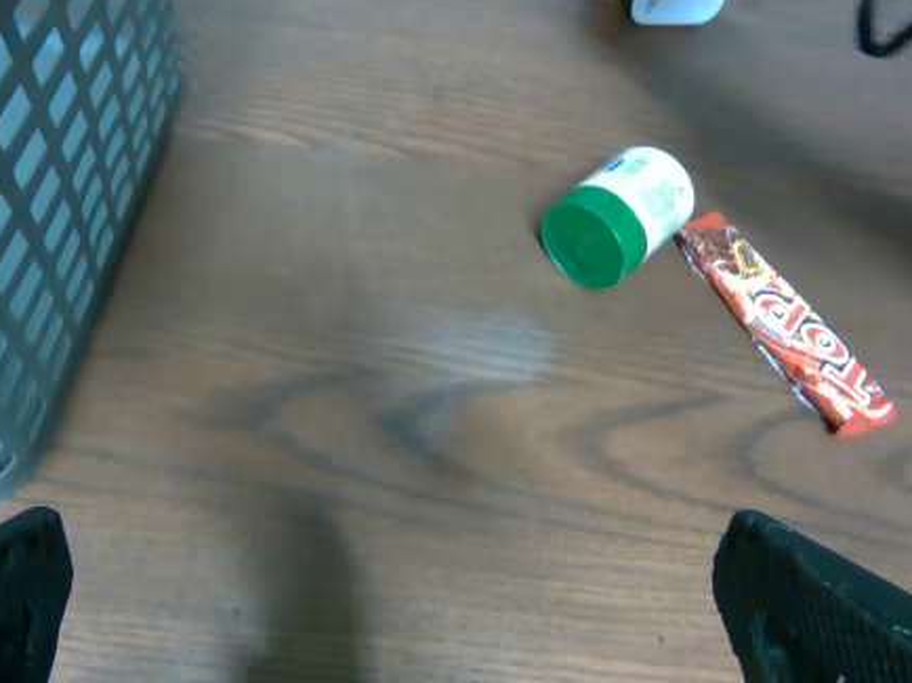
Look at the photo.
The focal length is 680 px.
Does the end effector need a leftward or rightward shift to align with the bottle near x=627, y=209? Right.
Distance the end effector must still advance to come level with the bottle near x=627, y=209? 13.1 in.
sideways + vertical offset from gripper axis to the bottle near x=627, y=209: 5.8 in right and 2.3 in down.
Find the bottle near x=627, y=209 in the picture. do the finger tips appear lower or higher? Lower.
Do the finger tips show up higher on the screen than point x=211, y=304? No.
